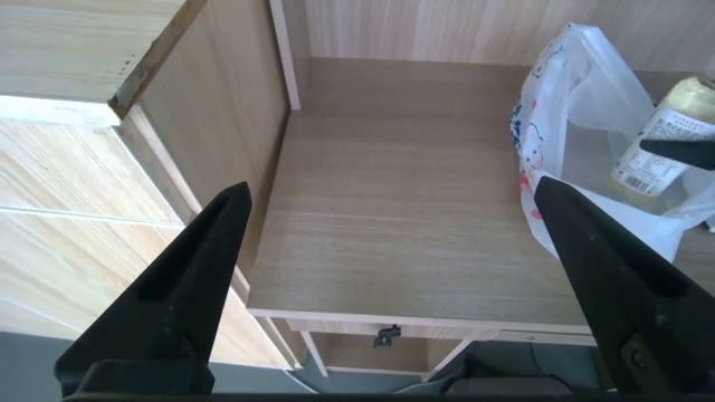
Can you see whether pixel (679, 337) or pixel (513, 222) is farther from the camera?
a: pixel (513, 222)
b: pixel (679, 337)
a
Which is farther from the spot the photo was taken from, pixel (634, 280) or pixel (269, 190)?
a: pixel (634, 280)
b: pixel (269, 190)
b
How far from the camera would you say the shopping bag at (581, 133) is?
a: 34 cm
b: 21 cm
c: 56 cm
c
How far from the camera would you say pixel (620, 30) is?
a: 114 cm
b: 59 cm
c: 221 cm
b
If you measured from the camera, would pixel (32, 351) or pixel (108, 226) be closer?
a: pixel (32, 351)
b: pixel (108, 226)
b
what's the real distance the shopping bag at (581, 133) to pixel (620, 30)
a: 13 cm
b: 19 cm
b
